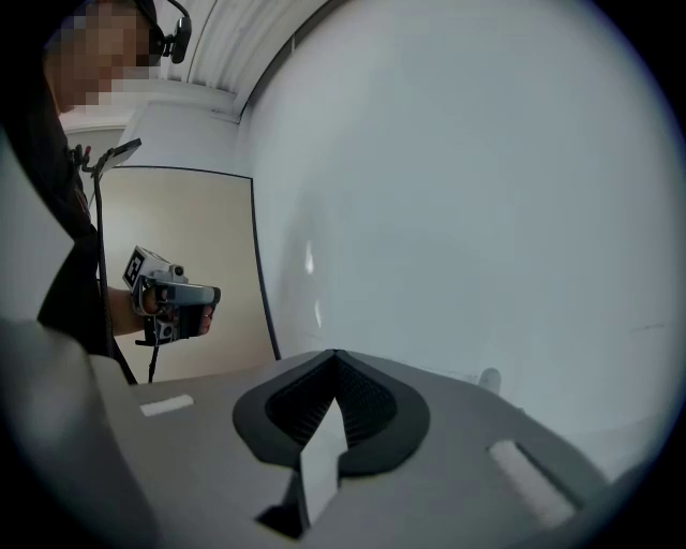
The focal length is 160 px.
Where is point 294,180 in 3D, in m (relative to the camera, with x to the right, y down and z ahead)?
(-0.174, -0.337, 0.544)

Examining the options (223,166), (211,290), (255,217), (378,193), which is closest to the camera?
(211,290)

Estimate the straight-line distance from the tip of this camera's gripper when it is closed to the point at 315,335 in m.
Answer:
0.449

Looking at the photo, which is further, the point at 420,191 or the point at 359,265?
the point at 359,265

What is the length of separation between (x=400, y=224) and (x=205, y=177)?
103.1cm

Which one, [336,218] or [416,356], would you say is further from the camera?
[336,218]

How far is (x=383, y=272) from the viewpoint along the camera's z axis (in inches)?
13.07

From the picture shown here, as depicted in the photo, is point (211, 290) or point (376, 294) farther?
point (376, 294)

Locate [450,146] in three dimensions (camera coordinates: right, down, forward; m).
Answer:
(0.191, -0.218, 0.209)

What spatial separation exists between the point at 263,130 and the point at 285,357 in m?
1.341

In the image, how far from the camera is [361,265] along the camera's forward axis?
36.9cm

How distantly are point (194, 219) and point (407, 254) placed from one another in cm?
92.0

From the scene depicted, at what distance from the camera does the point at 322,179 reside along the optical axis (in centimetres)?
44.1

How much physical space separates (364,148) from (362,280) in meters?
0.317

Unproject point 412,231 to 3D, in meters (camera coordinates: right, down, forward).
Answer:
(0.132, -0.075, 0.282)

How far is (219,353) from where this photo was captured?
561 mm

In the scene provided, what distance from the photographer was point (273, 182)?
66.3 centimetres

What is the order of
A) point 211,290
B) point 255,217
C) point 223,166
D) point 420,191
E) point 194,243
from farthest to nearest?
point 223,166
point 255,217
point 194,243
point 420,191
point 211,290

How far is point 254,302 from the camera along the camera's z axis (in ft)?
2.398

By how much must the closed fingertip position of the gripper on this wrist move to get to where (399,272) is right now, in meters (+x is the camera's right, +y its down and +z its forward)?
(0.121, -0.050, 0.200)

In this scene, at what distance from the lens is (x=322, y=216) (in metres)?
0.452

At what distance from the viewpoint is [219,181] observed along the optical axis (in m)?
0.718

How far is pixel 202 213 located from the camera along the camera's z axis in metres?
0.636

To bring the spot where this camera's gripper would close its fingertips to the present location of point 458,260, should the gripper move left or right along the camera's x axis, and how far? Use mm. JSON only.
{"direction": "right", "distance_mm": 198}

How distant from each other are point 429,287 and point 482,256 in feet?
0.338

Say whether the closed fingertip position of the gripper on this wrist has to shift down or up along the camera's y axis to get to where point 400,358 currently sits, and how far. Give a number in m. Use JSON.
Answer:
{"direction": "down", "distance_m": 0.135}

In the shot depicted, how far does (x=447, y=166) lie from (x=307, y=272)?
459 millimetres
